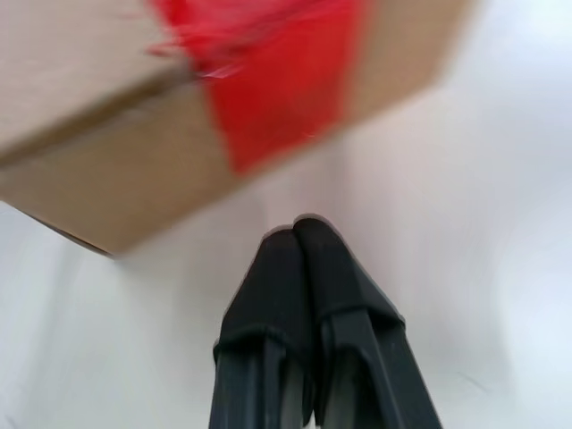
Point x=293, y=237 or point x=478, y=290, farther from camera?
(A) point x=478, y=290 (B) point x=293, y=237
(A) point x=478, y=290
In this picture, how far from the camera is point x=469, y=353?
(A) 11 cm (B) 22 cm
(A) 11 cm
From point x=128, y=264, how far is point x=478, y=290?
(A) 13 cm (B) 2 cm (C) 7 cm (D) 3 cm
(A) 13 cm
Who's closer to the camera, point x=306, y=279 or point x=487, y=349?
(A) point x=306, y=279 (B) point x=487, y=349
(A) point x=306, y=279
Which object, point x=460, y=389 or point x=128, y=264, has more distance to the camera?
(A) point x=460, y=389 (B) point x=128, y=264
(B) point x=128, y=264
